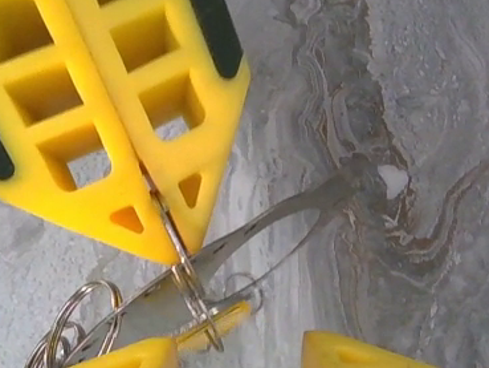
Is the flat metal strip @ (303, 202) farther from the camera than the spot at (168, 153)?
Answer:
yep
Please compute the straight-line distance between the spot at (238, 230) and the flat metal strip @ (303, 202).
Answer:
The segment joining the spot at (238, 230) and the flat metal strip @ (303, 202) has a length of 4.4 cm.
In this picture, how far from the camera is the spot at (461, 24)?
Answer:
The scene depth at the spot at (461, 24) is 36.2 cm.
How far from the camera would you say the spot at (354, 348) is?
Answer:
The photo places the spot at (354, 348) at a depth of 8.5 cm.
Depth of the spot at (208, 100) from the viewer?
Answer:
The spot at (208, 100) lies at roughly 9.7 cm from the camera.
